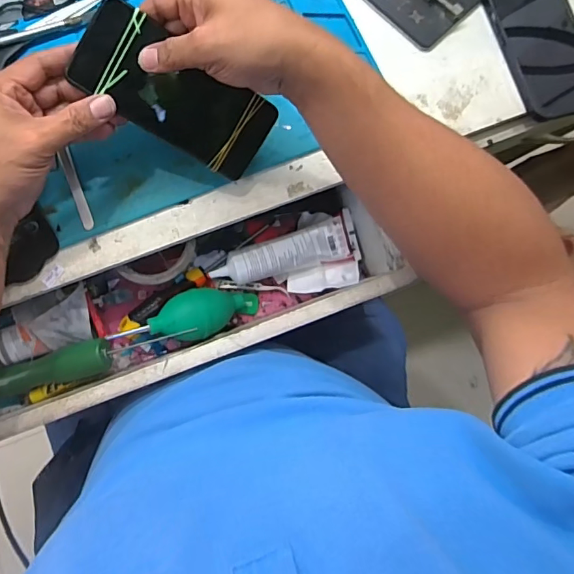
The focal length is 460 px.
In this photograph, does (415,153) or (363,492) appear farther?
(415,153)

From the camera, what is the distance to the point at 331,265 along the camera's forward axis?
1.719ft

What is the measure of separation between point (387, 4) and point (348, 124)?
9.12 inches

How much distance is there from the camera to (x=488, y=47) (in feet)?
1.570

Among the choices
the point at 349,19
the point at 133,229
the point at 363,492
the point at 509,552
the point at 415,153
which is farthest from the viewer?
the point at 349,19

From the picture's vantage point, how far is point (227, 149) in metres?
0.382

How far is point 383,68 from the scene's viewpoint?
46.3 cm

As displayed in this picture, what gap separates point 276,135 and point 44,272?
248 mm

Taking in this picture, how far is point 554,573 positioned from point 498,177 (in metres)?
0.219

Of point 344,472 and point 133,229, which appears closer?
point 344,472

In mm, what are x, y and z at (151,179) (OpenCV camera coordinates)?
(-128, -103, 409)

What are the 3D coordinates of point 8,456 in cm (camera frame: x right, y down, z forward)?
(-64.2, 38.3, 103.9)

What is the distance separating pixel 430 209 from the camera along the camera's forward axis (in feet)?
1.081

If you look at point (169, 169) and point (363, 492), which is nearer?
point (363, 492)

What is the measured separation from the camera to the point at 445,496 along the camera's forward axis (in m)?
0.273

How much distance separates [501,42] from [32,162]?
45.7cm

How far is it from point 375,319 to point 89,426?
0.364 metres

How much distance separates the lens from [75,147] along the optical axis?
392 millimetres

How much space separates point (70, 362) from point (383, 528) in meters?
0.320

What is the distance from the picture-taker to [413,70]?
46.5 centimetres

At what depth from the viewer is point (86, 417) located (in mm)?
562

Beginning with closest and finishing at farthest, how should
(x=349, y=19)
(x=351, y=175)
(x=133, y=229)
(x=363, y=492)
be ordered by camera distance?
1. (x=363, y=492)
2. (x=351, y=175)
3. (x=133, y=229)
4. (x=349, y=19)

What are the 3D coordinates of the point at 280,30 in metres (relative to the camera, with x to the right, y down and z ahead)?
(-0.005, -0.170, 0.286)
